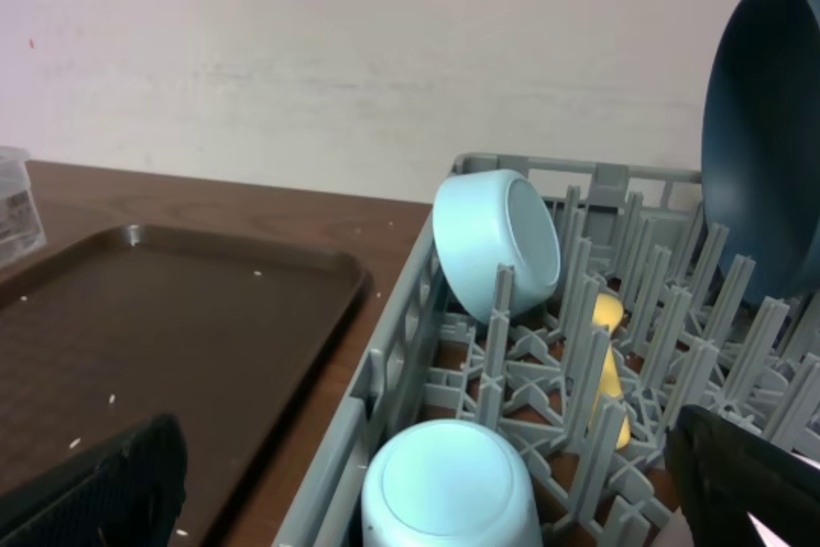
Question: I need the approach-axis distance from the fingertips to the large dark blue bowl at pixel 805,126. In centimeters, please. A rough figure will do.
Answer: Estimated 27 centimeters.

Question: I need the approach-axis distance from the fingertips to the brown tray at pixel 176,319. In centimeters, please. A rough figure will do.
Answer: Estimated 28 centimeters.

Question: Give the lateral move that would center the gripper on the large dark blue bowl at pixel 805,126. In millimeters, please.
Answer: I'd say 260 millimeters right.

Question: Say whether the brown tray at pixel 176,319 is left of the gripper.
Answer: yes

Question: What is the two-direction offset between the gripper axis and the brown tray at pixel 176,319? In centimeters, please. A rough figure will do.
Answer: The gripper should go 20 centimeters left and 13 centimeters down.

